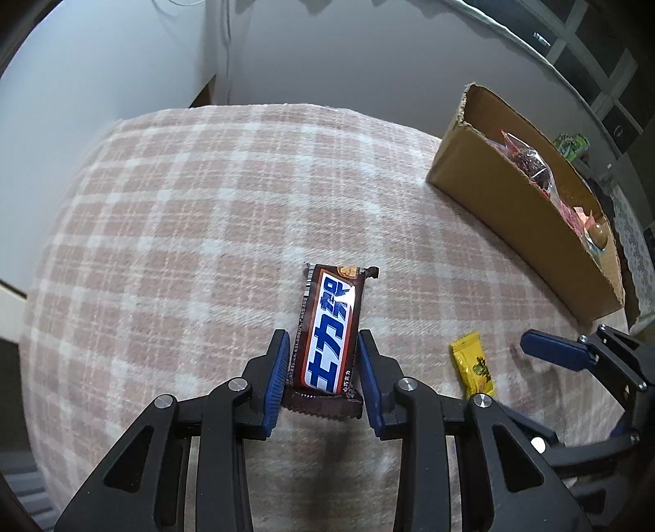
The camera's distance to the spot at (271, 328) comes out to 12.2cm.
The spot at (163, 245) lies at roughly 12.9cm from the camera.
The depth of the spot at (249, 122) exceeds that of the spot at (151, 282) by 5.8cm.
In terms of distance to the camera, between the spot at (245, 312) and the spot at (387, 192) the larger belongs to the spot at (387, 192).
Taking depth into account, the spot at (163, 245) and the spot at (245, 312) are 6.8cm apart.
